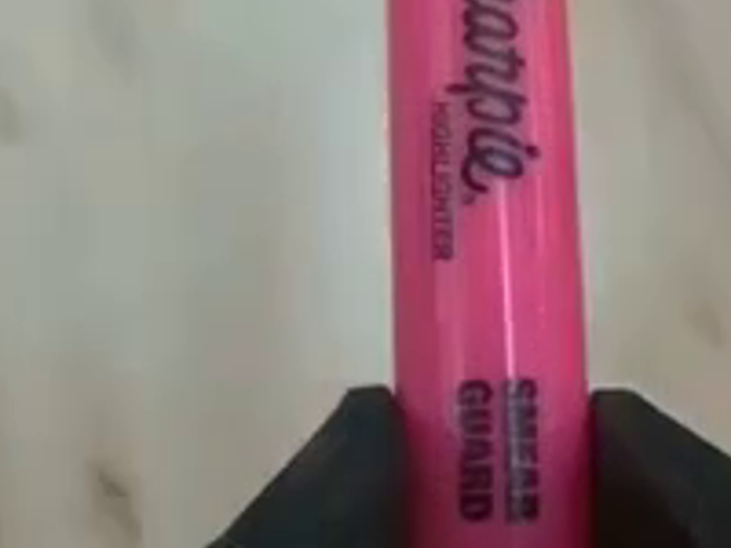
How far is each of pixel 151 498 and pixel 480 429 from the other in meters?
0.138

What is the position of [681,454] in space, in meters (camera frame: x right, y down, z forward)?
(0.024, 0.014, 0.090)

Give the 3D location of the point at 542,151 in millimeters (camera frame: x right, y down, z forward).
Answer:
(15, -11, 102)

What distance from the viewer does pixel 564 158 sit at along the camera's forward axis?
0.103 metres

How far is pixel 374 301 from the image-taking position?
230 millimetres

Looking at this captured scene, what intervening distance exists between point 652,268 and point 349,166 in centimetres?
6.4

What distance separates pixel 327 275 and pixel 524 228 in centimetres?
13.2

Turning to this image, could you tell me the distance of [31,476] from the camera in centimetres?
22.1

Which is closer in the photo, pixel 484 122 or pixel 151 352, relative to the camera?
pixel 484 122

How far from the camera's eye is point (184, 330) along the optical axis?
0.742ft

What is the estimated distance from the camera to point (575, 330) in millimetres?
101

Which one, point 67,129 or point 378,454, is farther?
point 67,129

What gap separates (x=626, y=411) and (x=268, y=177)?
0.140 m

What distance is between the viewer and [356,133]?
0.233 metres

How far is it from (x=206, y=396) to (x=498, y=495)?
136 millimetres

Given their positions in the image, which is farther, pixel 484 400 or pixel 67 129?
pixel 67 129

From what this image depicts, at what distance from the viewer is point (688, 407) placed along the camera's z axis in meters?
0.234

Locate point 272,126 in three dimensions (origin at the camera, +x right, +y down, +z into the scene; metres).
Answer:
(-0.018, -0.029, 0.232)

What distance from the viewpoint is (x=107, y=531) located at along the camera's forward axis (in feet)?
0.725

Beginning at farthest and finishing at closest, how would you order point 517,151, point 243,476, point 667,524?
point 243,476 → point 517,151 → point 667,524

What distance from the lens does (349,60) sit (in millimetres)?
234

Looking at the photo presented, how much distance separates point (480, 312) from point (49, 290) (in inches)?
5.65

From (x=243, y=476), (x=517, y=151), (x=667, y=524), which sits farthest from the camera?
(x=243, y=476)
